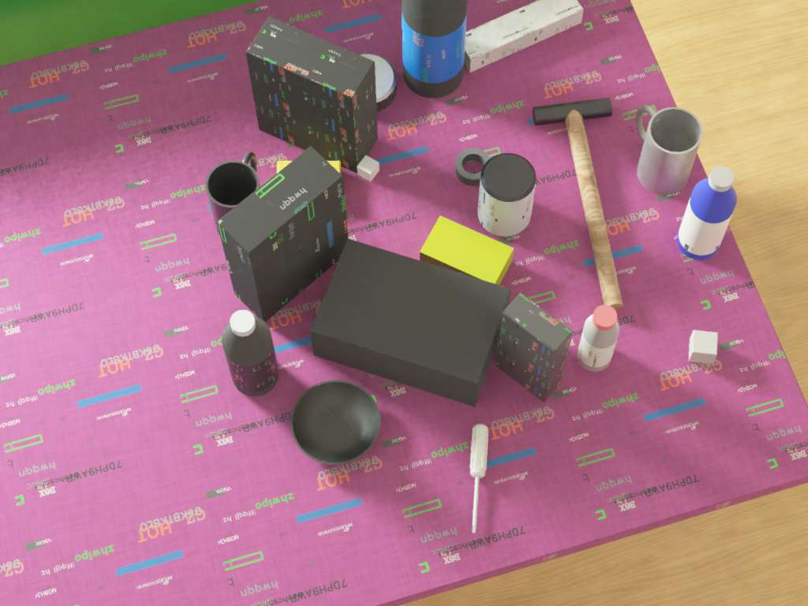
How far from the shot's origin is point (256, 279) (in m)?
1.998

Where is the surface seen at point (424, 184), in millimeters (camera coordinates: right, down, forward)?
(28, -167, 2206)

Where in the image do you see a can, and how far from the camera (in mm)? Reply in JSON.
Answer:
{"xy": [506, 194], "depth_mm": 2073}

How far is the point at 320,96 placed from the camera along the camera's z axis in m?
2.069

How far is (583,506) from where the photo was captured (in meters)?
2.010

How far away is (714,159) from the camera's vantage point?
10.689ft

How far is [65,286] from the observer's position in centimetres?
214.3

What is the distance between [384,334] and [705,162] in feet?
4.707

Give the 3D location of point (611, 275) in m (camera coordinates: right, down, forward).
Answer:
(0.280, -0.037, 2.118)

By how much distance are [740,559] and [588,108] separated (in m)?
1.075

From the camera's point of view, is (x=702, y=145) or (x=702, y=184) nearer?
(x=702, y=184)

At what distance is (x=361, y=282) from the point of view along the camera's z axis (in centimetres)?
205.0

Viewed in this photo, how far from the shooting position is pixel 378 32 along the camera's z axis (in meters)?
2.311

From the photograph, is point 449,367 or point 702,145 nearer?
point 449,367

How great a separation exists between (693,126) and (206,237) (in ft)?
2.242

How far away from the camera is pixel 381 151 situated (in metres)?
2.228

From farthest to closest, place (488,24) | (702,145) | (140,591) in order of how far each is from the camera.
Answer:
(702,145), (488,24), (140,591)

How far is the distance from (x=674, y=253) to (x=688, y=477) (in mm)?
322

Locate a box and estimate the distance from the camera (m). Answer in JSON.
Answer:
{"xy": [409, 322], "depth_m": 2.025}
